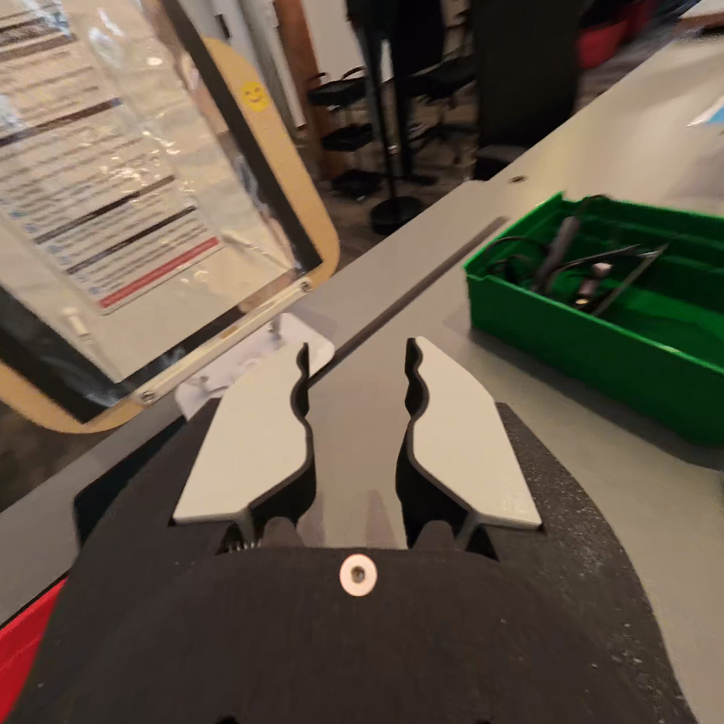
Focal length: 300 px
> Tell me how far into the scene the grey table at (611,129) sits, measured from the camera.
roughly 793 mm
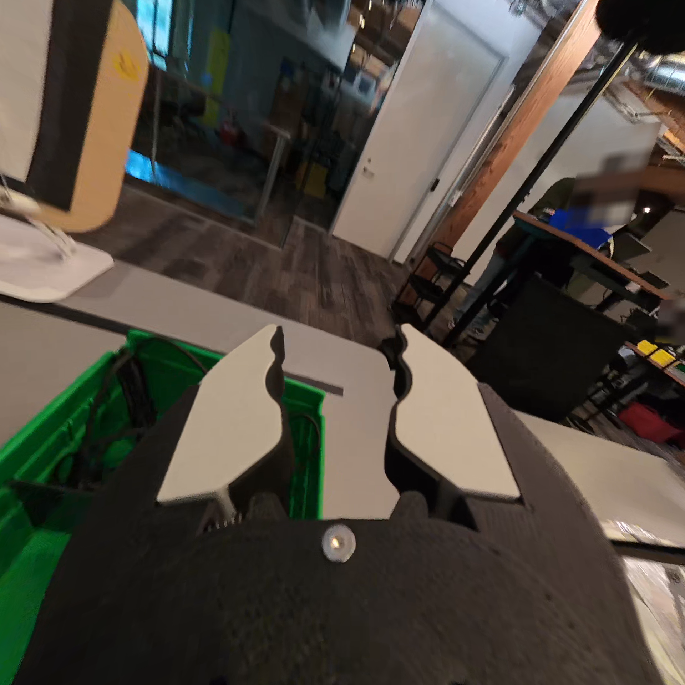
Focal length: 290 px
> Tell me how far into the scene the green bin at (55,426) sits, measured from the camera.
roughly 212 mm
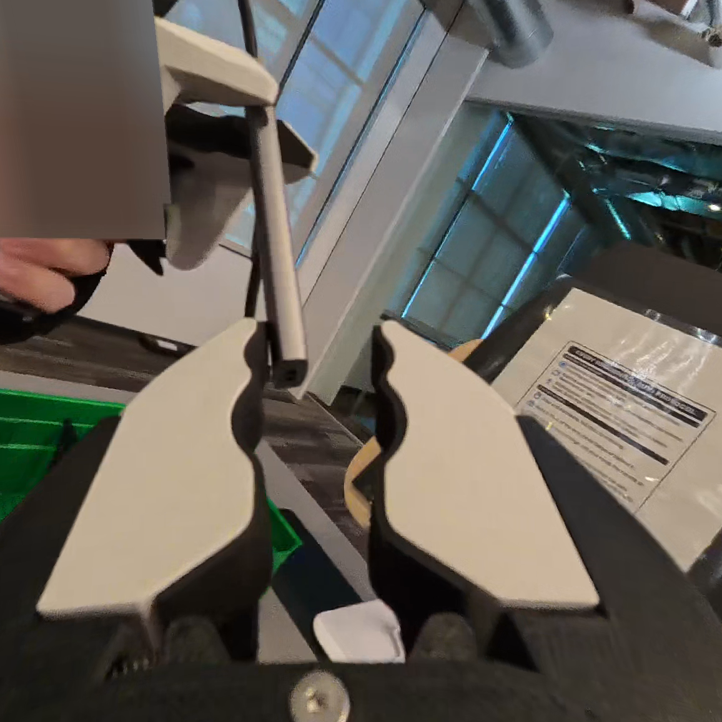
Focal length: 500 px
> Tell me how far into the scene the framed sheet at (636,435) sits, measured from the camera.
roughly 430 mm
